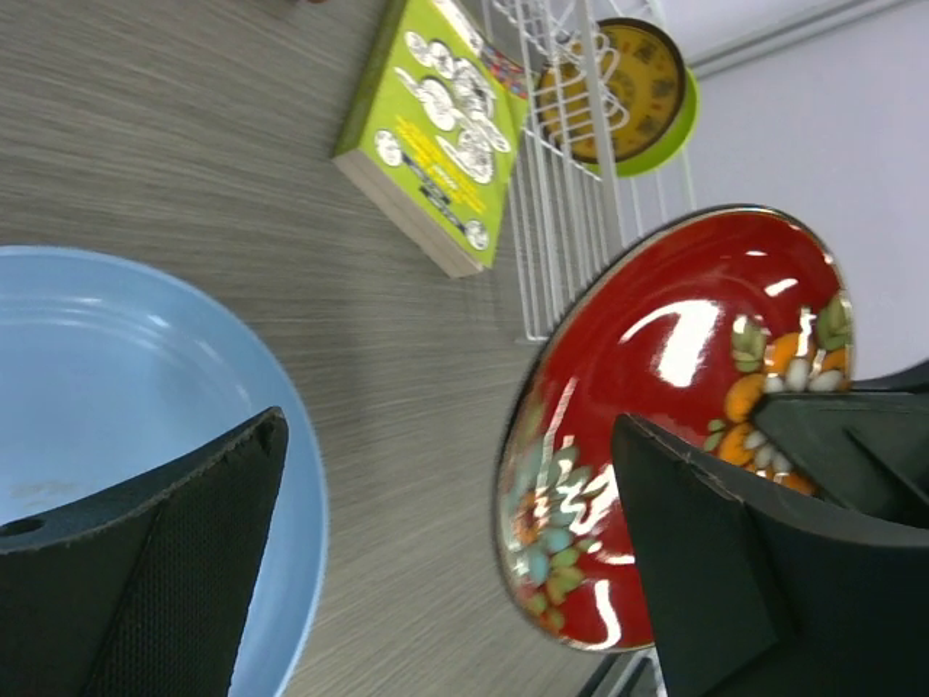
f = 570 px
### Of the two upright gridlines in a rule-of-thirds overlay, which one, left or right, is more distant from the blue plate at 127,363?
right

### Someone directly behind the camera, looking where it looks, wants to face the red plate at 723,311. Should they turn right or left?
right

